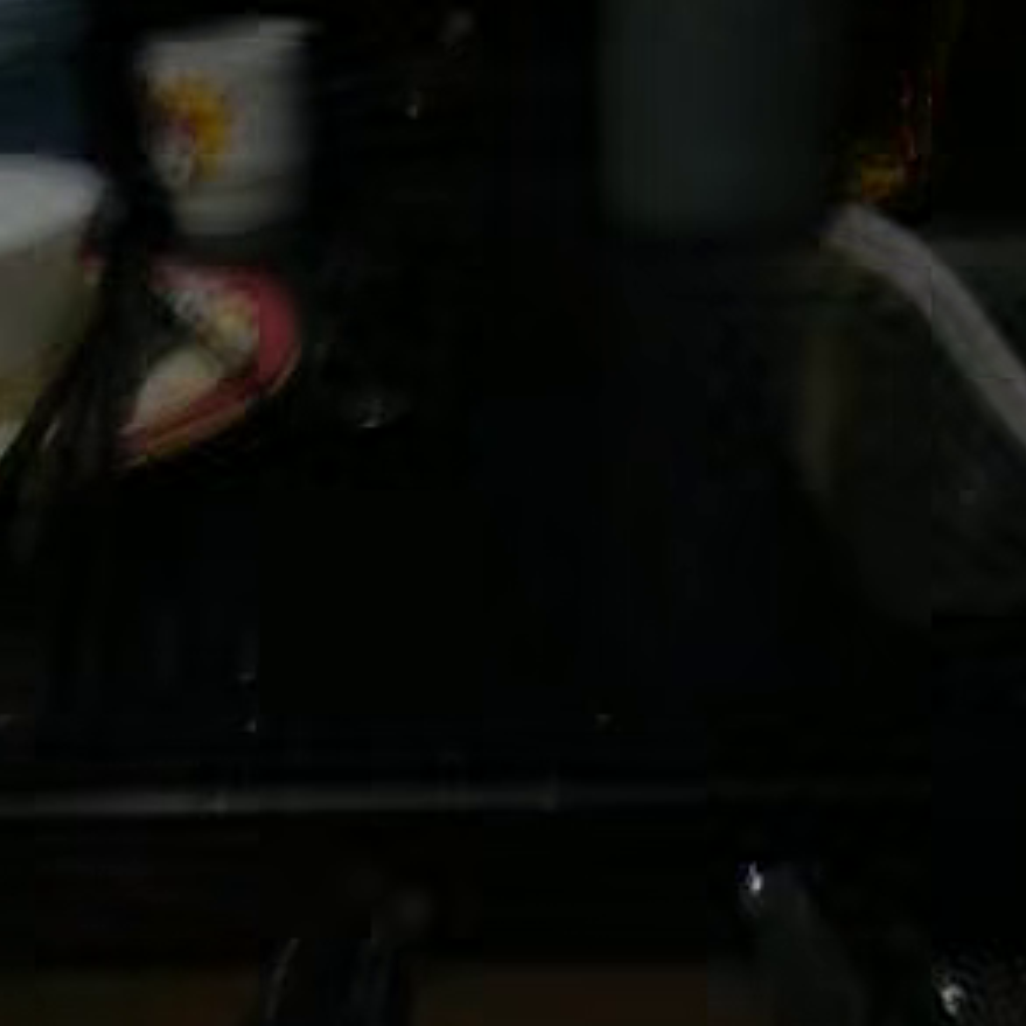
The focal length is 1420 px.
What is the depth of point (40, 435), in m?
0.379
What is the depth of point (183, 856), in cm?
27.5
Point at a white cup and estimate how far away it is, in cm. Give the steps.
Pixel: (222, 82)
Endpoints: (152, 127), (306, 127)
Size in the image = 306 - 152 = 154 px
Physical size ≈ 7.3 cm
Distance from the camera = focal length × physical size / size in the image = 1420 × 7.3 / 154 = 67.3 cm
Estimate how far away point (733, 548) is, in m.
0.367
